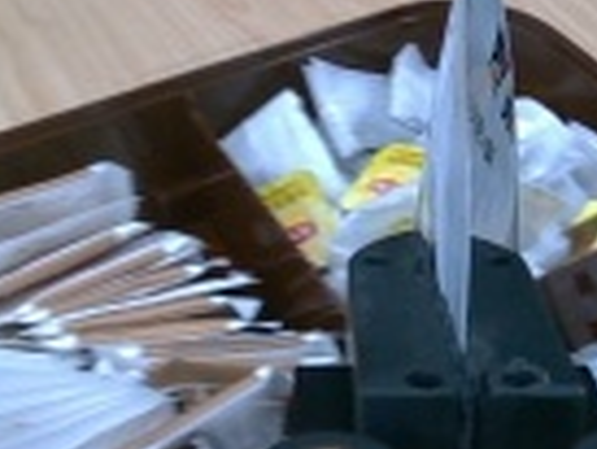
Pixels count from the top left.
Prompt: Along the viewing direction, how far away is the spot at <298, 185>? Round it. Write numbers in words.
Response: thirty-one centimetres

Prompt: Compute the depth of the spot at <224, 272> in camera coordinates. Round it. Write numbers in words.
Response: twenty-nine centimetres

Prompt: What's nearer the camera in this picture, the spot at <54, 381> or the spot at <237, 246>?
Response: the spot at <54, 381>

Prompt: Camera-to-spot at <111, 167> range? Round it. Write numbers in words.
Response: thirty-one centimetres

Prompt: What is the Euclidean distance between the spot at <111, 167> and the spot at <71, 102>? Round it. Write numbers in words.
Response: twelve centimetres

Prompt: Roughly how far is the spot at <324, 311> from the spot at <237, 246> in the actual scene? Round it. Write numbers in words.
Response: six centimetres

